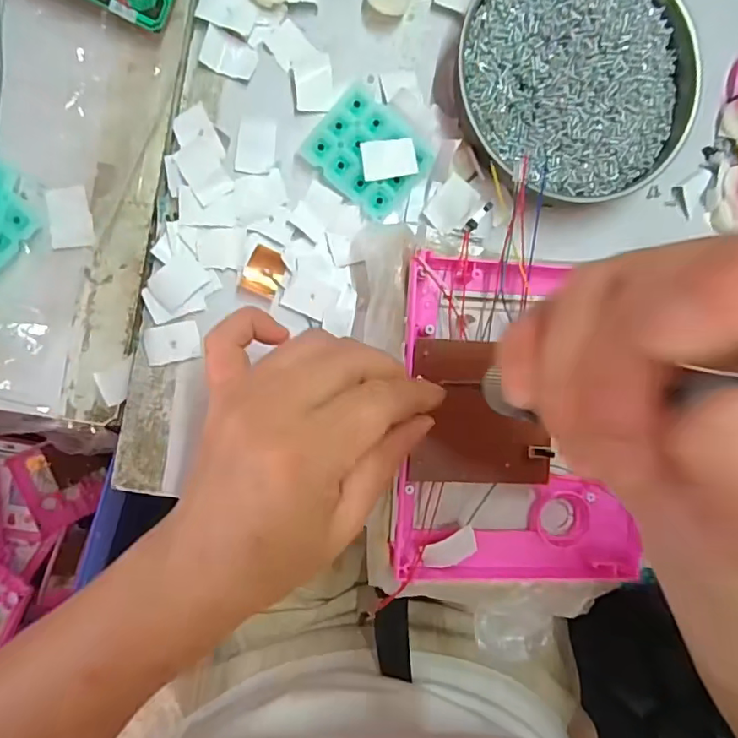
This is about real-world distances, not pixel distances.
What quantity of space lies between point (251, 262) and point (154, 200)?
58 millimetres

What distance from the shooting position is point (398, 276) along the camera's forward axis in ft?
0.87

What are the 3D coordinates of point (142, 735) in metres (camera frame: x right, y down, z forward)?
(-0.155, 0.250, 0.351)

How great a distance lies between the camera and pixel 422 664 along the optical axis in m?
0.34

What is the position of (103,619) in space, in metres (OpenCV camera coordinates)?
(-0.108, 0.101, 0.207)

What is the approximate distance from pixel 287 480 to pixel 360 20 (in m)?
0.25

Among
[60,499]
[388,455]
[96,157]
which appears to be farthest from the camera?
[60,499]

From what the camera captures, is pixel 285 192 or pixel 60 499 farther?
pixel 60 499

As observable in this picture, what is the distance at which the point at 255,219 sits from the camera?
0.28 metres

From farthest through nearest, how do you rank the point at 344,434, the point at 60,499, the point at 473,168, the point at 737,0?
1. the point at 60,499
2. the point at 737,0
3. the point at 473,168
4. the point at 344,434

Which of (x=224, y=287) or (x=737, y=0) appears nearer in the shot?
(x=224, y=287)

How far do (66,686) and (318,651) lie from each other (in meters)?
0.18

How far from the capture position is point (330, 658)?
342 millimetres

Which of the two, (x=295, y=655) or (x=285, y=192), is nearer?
(x=285, y=192)

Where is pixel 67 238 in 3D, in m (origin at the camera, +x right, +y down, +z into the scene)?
(-0.155, -0.067, 0.263)

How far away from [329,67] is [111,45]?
111mm

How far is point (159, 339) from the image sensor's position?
0.912 ft

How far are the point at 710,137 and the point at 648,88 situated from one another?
0.07 meters

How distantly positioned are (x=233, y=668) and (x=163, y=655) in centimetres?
16.8

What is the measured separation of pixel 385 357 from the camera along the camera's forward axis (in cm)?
22.1

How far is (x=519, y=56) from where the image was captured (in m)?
0.29

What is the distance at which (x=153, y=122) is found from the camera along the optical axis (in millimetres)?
265

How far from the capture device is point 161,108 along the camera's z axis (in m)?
0.27
